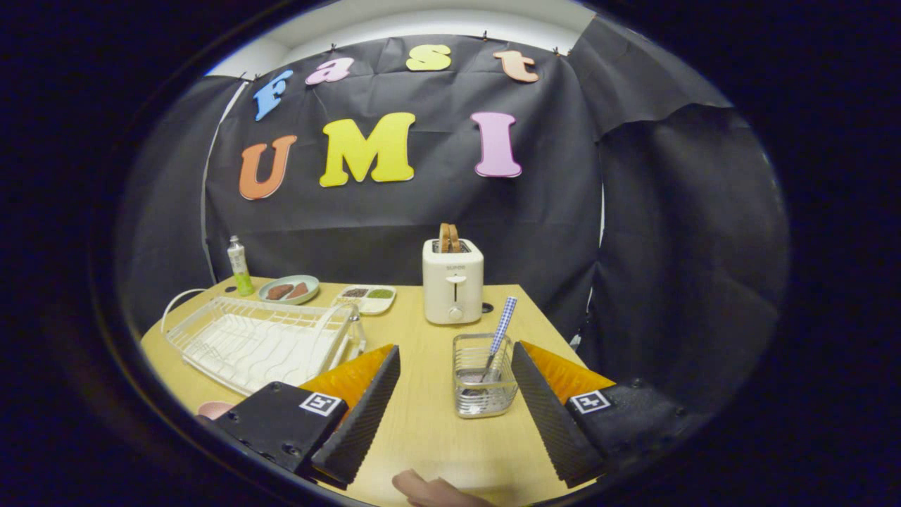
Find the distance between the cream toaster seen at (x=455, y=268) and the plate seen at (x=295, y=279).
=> 23.9 inches
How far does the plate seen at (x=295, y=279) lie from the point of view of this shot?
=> 25.7 inches
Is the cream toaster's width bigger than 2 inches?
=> Yep
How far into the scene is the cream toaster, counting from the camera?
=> 17.3 inches
